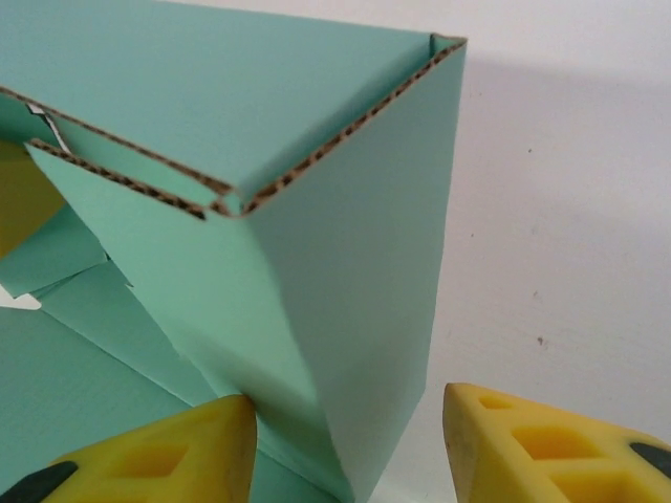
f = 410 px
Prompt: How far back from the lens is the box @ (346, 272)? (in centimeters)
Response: 6.3 cm

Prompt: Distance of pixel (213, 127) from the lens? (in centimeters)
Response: 5.2 cm

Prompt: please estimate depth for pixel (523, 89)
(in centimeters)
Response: 21.5 cm

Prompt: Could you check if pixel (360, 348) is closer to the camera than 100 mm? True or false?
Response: True

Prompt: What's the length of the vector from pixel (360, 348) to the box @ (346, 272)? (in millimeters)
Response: 21 mm

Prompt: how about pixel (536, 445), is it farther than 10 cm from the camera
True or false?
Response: False

